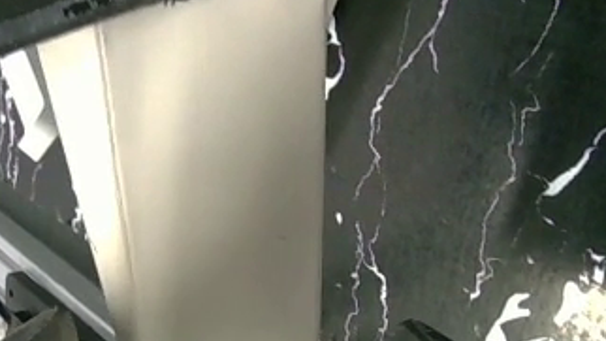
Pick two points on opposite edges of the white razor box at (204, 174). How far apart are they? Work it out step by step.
True span ≈ 3.8 cm
Edges: (72, 174), (322, 174)
Apparent span = 322 - 72 = 250 px
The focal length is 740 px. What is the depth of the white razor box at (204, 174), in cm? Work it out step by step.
Distance = focal length * true span / apparent span = 740 * 3.8 / 250 = 11.2 cm
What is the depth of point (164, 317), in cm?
12.4
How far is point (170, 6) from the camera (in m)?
0.10
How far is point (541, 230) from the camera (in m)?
0.23
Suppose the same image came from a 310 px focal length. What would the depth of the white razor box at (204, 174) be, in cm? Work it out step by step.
Distance = focal length * true span / apparent span = 310 * 3.8 / 250 = 4.7 cm
